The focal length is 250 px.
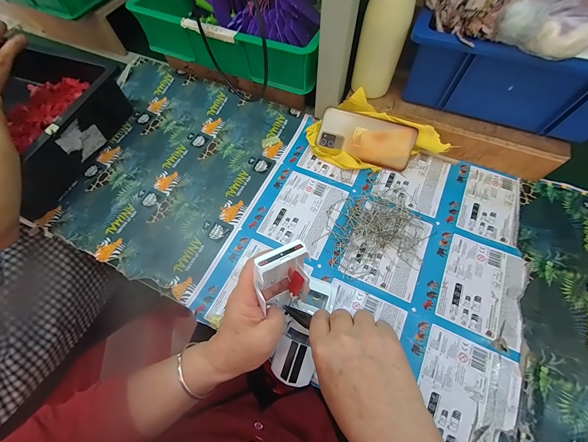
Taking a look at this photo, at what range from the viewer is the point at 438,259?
14.76 inches

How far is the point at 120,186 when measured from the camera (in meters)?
0.45

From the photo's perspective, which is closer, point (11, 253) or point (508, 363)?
point (508, 363)

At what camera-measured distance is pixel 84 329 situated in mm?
542

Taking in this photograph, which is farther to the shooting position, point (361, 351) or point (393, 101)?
point (393, 101)

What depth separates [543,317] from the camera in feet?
1.08

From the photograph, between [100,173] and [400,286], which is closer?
[400,286]

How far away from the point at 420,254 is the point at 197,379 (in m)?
0.33

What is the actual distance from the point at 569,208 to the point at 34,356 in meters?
0.94

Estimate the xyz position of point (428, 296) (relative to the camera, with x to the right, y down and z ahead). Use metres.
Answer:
(0.190, 0.106, 0.351)

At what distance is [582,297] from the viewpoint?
342 mm

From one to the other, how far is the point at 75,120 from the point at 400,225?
1.843 ft

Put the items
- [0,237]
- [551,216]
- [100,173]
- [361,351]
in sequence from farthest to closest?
1. [100,173]
2. [551,216]
3. [0,237]
4. [361,351]

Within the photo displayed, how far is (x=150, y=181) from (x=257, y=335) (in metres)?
0.36

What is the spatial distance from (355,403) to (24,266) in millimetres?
629

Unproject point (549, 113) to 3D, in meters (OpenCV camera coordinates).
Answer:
(0.364, -0.153, 0.354)

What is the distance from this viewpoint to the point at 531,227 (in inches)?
15.18

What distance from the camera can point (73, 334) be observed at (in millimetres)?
513

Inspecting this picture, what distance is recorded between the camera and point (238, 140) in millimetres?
488

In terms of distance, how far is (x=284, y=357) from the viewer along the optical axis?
0.31 m

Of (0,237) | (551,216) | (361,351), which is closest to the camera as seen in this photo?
(361,351)

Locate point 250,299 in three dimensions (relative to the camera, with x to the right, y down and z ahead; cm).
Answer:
(-4.3, 7.7, 24.7)

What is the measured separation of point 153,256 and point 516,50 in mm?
570
